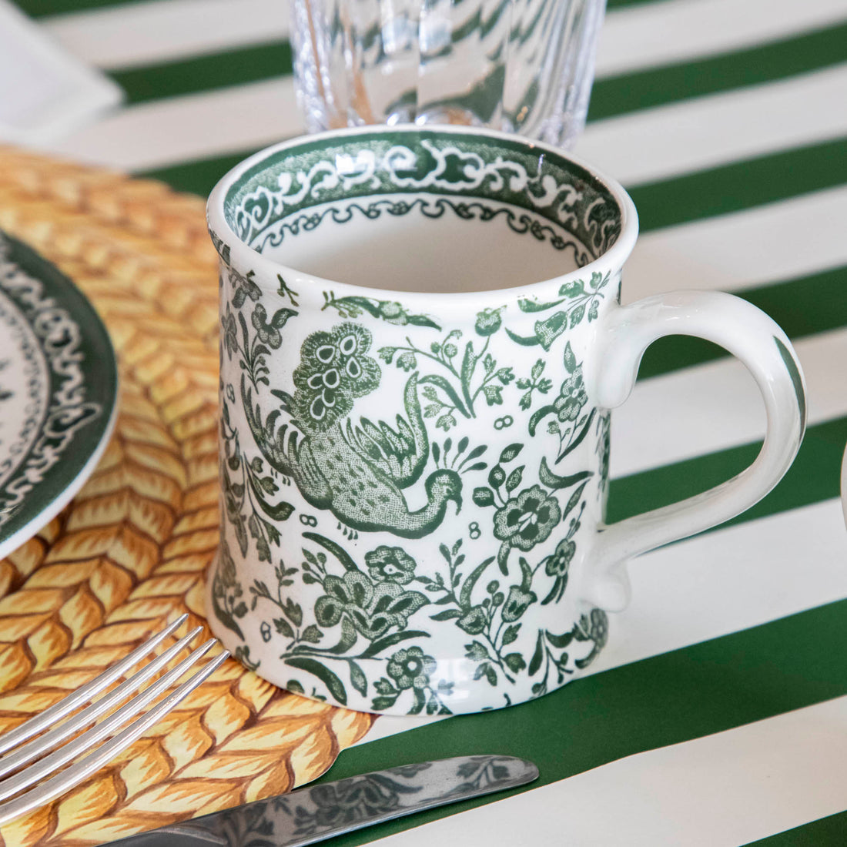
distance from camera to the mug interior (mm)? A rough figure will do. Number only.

361

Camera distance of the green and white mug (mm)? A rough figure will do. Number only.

311

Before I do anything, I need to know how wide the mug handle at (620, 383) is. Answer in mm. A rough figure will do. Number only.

42

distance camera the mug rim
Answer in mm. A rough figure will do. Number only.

300

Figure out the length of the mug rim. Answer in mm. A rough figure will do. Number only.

82

